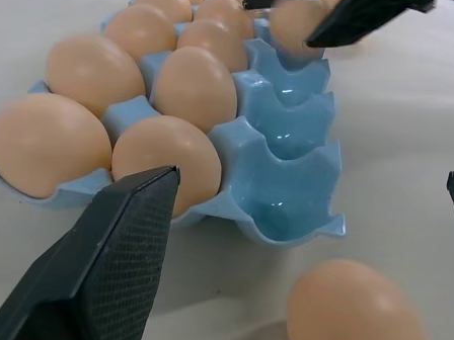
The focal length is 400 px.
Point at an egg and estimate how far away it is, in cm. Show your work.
Position in the image: (47, 142)
Edge pixels: (25, 97), (63, 181)
Size in the image = sqrt((63 - 25)^2 + (181 - 97)^2) = 92 px
True size ≈ 3.5 cm
Depth = focal length * true size / size in the image = 400 * 3.5 / 92 = 15.2 cm
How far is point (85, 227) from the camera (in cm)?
6.7
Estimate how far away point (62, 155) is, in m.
0.15
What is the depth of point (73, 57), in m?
0.18
